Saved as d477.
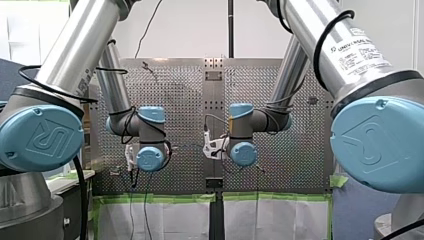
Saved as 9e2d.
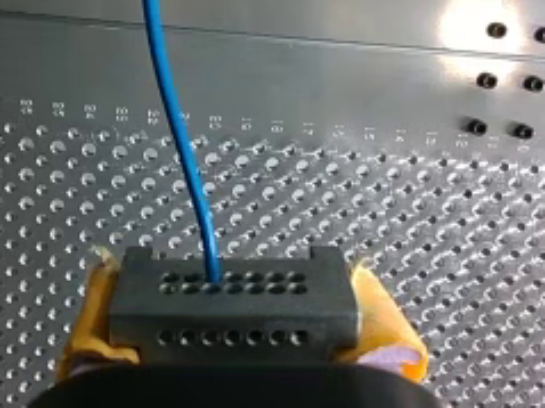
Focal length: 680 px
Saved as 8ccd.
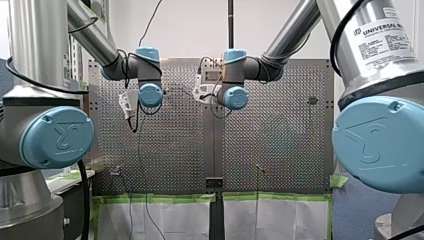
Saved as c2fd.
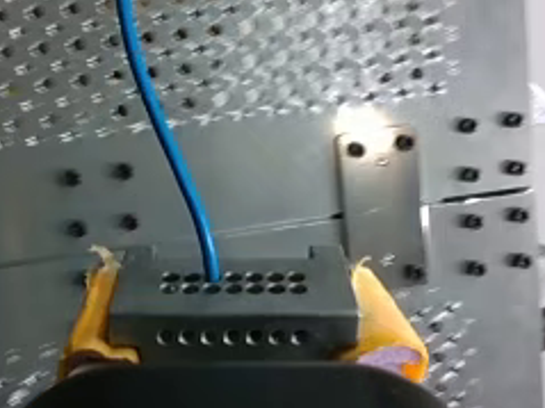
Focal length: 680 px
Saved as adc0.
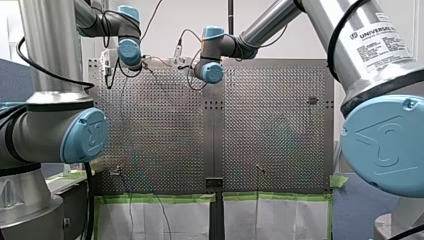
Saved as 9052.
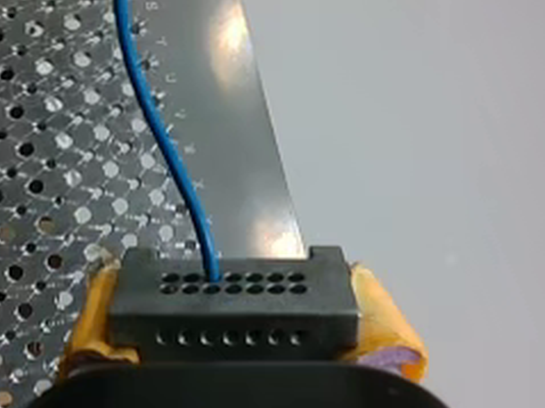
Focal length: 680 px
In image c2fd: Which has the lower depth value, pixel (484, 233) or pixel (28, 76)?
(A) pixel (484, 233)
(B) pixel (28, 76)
(B) pixel (28, 76)
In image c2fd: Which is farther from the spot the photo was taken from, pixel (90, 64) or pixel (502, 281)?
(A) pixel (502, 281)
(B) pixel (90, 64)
(A) pixel (502, 281)
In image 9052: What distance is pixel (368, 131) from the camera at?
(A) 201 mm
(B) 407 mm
(B) 407 mm
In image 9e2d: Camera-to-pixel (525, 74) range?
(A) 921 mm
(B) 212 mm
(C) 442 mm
(C) 442 mm
